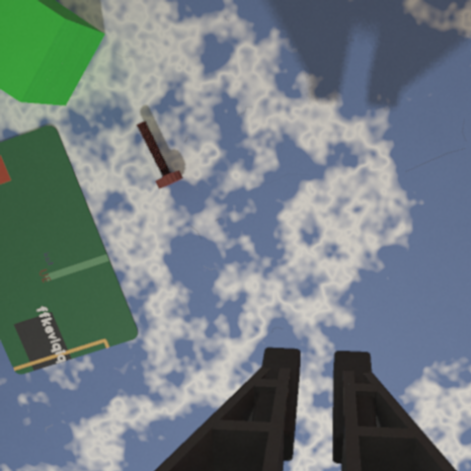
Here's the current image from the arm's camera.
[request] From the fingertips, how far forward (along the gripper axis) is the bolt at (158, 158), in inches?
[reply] 3.2
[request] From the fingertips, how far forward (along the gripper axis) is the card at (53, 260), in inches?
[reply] 3.0
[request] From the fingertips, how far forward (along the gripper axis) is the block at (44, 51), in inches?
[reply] 2.7
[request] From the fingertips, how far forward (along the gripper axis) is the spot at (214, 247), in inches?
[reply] 3.0
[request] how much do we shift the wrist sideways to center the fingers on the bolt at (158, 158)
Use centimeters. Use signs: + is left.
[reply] +5.9
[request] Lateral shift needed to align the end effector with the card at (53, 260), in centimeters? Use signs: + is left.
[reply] +10.3
